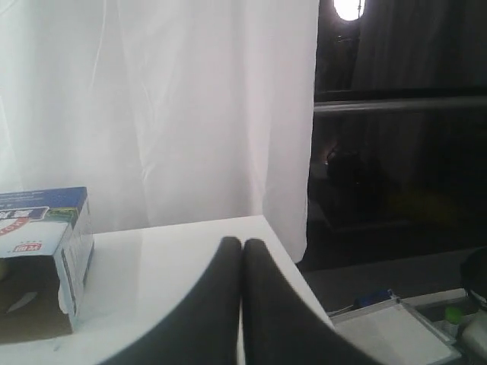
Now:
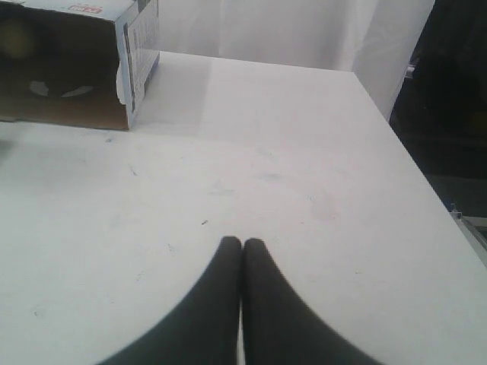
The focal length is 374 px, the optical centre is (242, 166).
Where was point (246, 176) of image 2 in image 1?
hidden
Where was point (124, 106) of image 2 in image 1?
[67, 314]
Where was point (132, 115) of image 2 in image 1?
[74, 319]
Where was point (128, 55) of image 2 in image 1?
[67, 271]
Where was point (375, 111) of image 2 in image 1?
[282, 253]
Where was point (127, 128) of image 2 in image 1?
[71, 332]
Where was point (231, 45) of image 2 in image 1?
[158, 211]
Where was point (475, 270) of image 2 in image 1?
out of view
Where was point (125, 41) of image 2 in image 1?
[63, 262]
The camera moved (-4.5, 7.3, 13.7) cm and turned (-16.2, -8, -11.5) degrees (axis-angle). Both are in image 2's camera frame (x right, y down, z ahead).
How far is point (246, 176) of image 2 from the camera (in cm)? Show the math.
In image 1: hidden, so can't triangulate
Estimated depth ≈ 41.9 cm
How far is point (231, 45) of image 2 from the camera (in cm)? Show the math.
In image 1: (158, 211)
Lens distortion: small
With the camera's turn undone = (158, 211) rotated by (16.2, 8, 11.5) degrees = (214, 93)
Shift in y = 93 − 45 = 48 px
Pixels from centre = 93 − 166 = -73 px
Depth = (focal length × move down − pixels from centre × move ahead) ÷ shift = (374 × 7.3 − (-73) × 13.7) ÷ 48 = (2730.2 − (-1000.1)) ÷ 48 = 3730.3 ÷ 48 = 77.7 cm
